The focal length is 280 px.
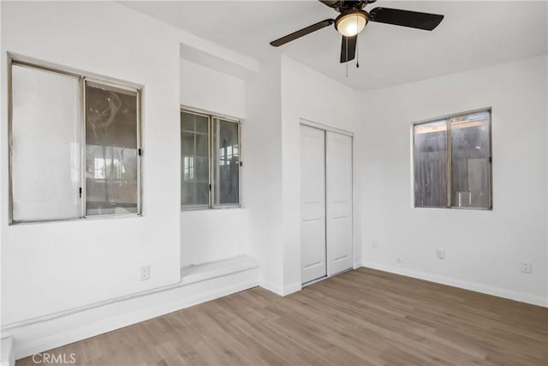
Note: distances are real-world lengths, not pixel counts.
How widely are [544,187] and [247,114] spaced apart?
348 cm

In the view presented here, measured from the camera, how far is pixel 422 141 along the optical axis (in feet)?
13.1

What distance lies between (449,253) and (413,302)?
1.03 m

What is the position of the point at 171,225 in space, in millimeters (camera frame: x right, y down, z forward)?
(-1008, 413, 2781)

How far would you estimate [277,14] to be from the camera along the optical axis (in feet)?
8.20

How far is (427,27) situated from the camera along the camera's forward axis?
207 cm

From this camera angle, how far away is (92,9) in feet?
7.67

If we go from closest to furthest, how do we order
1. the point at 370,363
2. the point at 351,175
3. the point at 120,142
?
1. the point at 370,363
2. the point at 120,142
3. the point at 351,175

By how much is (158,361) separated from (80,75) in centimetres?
237

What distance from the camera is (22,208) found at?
2.12 m

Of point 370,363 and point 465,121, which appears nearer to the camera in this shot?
point 370,363

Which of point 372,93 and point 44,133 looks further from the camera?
point 372,93

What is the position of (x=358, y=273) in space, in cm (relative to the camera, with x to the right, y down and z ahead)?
(123, 133, 413)

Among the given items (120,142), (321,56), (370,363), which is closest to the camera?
(370,363)

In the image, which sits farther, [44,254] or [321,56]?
[321,56]

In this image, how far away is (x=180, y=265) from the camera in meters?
2.95

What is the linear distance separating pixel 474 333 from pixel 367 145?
281 cm

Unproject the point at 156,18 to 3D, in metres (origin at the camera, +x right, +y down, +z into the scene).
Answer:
(-1.10, -1.54, 2.64)

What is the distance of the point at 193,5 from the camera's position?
244cm

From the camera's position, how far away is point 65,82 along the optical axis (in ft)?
7.70

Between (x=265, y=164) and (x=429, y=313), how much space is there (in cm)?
235

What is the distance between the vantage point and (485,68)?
342cm

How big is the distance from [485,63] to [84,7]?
4.17 meters
